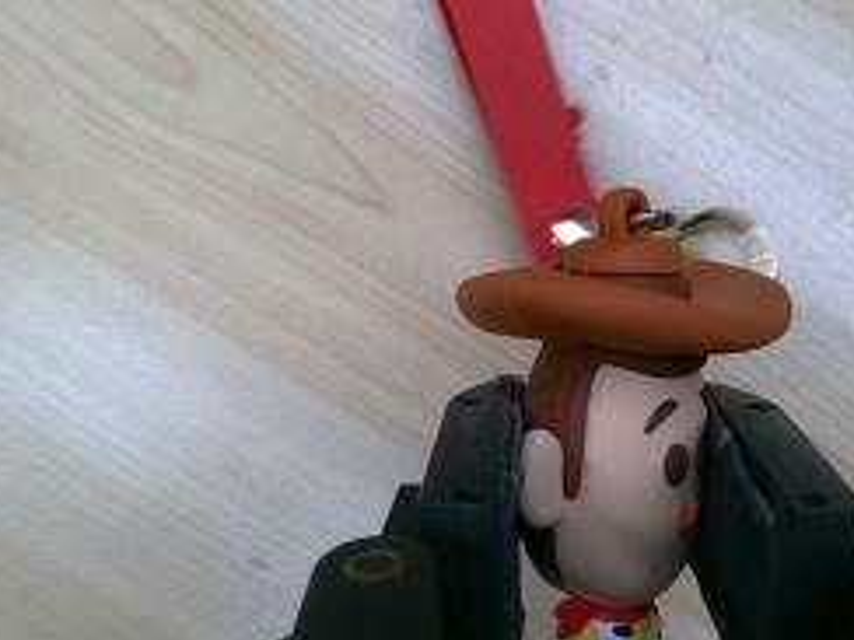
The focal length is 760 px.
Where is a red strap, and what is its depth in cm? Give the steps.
Pixel: (533, 120)
Endpoints: (492, 134), (567, 106)
Apparent span = √((567 − 492)² + (134 − 106)²) = 80 px
Actual span ≈ 1.6 cm
Distance = focal length × actual span / apparent span = 760 × 1.6 / 80 = 15.2 cm
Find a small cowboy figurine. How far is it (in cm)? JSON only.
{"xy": [631, 313], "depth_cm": 8.9}
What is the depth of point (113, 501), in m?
0.162
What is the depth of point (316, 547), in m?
0.163
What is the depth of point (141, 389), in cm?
16.1
